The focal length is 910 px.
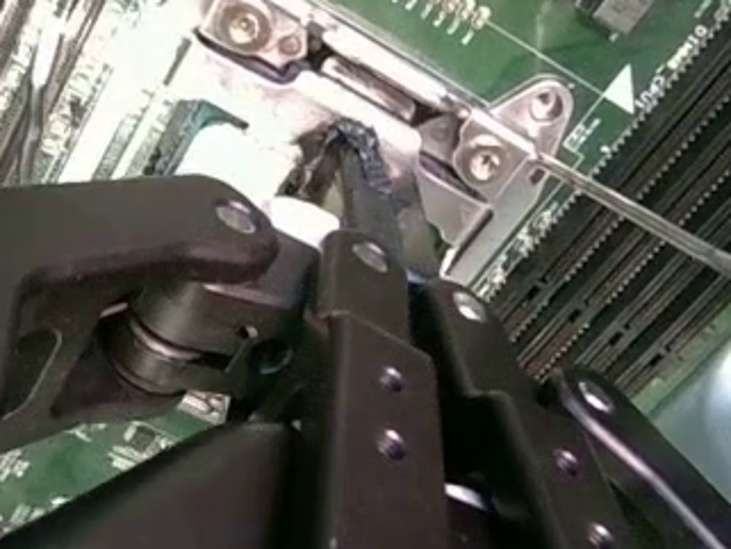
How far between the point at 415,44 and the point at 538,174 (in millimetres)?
32

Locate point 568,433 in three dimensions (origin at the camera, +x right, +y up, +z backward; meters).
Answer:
(0.023, -0.018, -0.106)

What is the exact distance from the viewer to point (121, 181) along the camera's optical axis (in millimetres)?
108

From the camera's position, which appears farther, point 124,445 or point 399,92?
point 124,445

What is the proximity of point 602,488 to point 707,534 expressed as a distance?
0.019m

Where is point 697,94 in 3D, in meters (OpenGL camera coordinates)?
(0.056, 0.030, -0.155)

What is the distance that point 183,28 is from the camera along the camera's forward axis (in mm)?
144

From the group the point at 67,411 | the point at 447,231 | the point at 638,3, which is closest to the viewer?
the point at 67,411

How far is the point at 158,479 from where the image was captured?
0.078m

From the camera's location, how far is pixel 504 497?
96 mm

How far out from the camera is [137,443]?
0.639ft

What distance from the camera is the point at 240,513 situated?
0.079 meters

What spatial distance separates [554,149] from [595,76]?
0.014 metres

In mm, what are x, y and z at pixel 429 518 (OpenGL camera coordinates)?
(5, -21, -80)

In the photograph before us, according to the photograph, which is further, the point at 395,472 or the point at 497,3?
the point at 497,3

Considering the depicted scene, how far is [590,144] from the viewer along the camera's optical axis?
0.161 m

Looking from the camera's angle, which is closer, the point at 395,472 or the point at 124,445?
the point at 395,472

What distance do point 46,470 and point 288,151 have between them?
0.321 feet

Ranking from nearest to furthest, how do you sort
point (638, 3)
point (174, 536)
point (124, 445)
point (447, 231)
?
point (174, 536), point (638, 3), point (447, 231), point (124, 445)

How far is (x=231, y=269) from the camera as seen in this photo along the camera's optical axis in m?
0.109

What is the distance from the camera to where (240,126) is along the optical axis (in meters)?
0.149

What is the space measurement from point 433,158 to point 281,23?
36 millimetres
